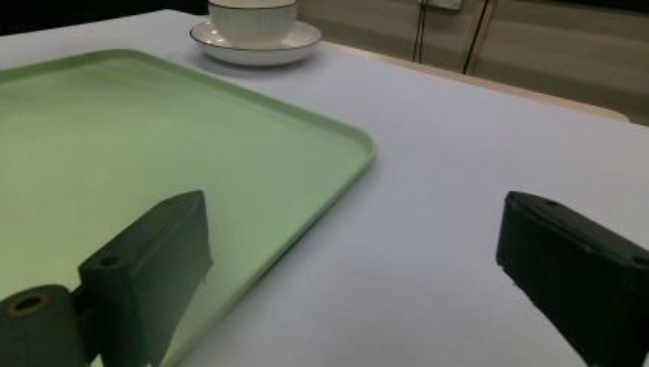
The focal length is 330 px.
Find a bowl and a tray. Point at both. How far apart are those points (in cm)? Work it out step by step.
Bowl: pixel (253, 22), depth ≈ 39.5 cm
Tray: pixel (129, 132), depth ≈ 28.2 cm
Gap across the image ≈ 17.0 cm
Depth gap = 39.5 - 28.2 = 11.3 cm
Total distance = sqrt(gap across the image^2 + depth gap^2) = sqrt(17.0^2 + 11.3^2) = 20.4 cm
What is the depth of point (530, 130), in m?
0.338
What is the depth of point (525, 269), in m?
0.084
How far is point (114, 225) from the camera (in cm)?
20.0
